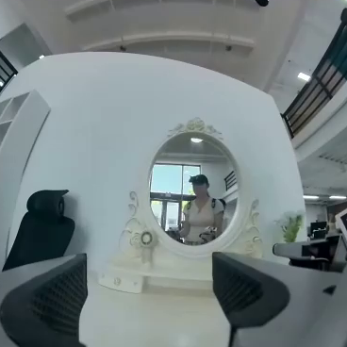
excess range of pixel (x=70, y=101) relative to pixel (x=143, y=244)	18.7 inches.
lens-to-pixel (x=180, y=152) distance	31.0 inches.
farther from viewpoint pixel (x=209, y=271) vs pixel (x=43, y=184)	Pixel (x=43, y=184).
pixel (x=86, y=92) depth value	40.5 inches.
sensor-to-pixel (x=178, y=224) distance	25.1 inches.
direct distance pixel (x=70, y=101)–pixel (x=143, y=244)	51.3 inches.
